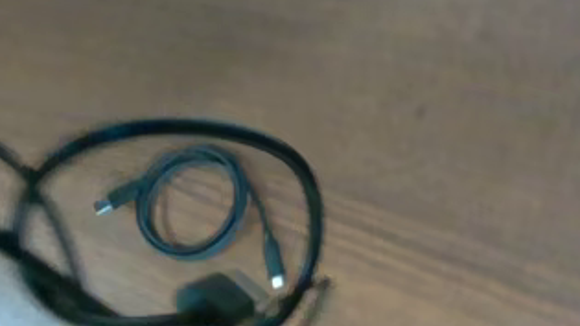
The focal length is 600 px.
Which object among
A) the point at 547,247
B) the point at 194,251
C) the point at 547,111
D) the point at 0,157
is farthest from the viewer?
the point at 0,157

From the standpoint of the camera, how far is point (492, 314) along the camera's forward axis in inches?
15.18

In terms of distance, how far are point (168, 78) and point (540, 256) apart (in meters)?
0.306

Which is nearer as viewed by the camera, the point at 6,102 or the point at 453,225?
the point at 453,225

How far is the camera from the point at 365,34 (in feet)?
1.526

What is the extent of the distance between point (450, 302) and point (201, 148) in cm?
20.9

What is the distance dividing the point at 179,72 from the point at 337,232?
0.192 m

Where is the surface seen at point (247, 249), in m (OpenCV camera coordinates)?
(-0.032, 0.063, 0.437)

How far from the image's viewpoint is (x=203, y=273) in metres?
0.439

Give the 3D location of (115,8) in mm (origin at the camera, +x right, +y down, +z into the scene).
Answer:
(-162, -143, 539)

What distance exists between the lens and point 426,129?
431mm

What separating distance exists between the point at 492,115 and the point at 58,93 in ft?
1.187

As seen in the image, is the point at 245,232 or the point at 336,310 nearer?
the point at 336,310

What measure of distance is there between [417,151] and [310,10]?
0.145m

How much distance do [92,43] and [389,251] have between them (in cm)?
32.3

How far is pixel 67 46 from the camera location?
0.540 meters

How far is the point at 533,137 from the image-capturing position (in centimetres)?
41.3

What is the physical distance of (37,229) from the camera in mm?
489

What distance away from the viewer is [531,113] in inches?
16.44

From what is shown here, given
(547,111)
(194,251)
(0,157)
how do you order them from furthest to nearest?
1. (0,157)
2. (194,251)
3. (547,111)

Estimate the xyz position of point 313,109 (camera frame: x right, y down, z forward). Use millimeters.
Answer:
(16, -40, 458)

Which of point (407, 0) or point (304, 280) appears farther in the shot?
point (407, 0)

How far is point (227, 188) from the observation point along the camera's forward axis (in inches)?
17.92
